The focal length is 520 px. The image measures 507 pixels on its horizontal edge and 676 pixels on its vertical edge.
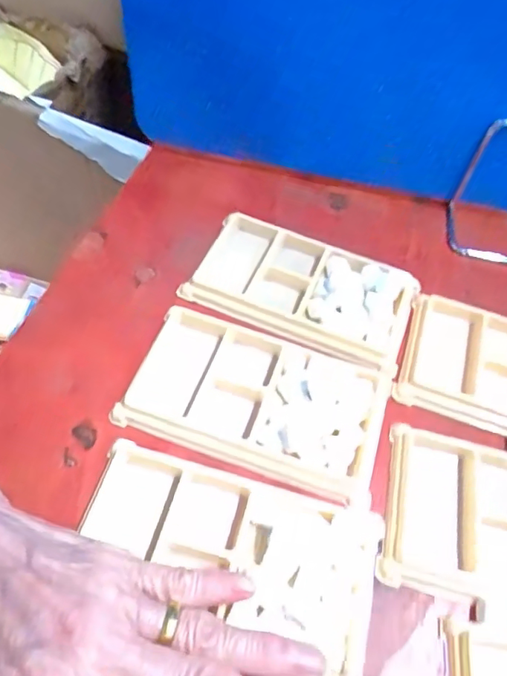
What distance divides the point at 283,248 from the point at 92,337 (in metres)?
0.14

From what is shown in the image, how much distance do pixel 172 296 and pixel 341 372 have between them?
0.12 meters

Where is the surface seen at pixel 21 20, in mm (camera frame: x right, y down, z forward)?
(-565, -776, 1264)

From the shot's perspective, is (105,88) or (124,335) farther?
(105,88)

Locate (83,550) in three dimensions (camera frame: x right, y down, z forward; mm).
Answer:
(-64, 80, 195)

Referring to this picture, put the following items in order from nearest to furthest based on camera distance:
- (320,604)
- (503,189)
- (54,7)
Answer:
(320,604)
(503,189)
(54,7)

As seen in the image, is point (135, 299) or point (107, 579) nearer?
point (107, 579)

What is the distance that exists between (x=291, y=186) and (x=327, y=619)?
0.970ft

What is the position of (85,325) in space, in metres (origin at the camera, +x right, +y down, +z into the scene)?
(-0.101, -0.008, 0.313)

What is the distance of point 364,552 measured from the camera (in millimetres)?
232

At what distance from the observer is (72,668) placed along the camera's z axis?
16.1cm

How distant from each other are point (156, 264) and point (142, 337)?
56mm

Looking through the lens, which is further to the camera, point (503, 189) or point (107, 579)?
point (503, 189)

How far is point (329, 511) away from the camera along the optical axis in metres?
0.24

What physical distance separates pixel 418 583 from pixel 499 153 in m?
0.29

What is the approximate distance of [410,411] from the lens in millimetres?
294

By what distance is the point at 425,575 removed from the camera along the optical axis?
237 millimetres

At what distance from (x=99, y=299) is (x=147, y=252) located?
4.6 cm

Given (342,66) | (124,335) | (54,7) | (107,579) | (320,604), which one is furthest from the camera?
(54,7)

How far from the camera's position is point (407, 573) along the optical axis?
0.777 ft

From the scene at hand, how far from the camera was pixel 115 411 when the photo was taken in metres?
0.27

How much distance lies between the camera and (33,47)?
4.218 feet

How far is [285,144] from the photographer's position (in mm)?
374
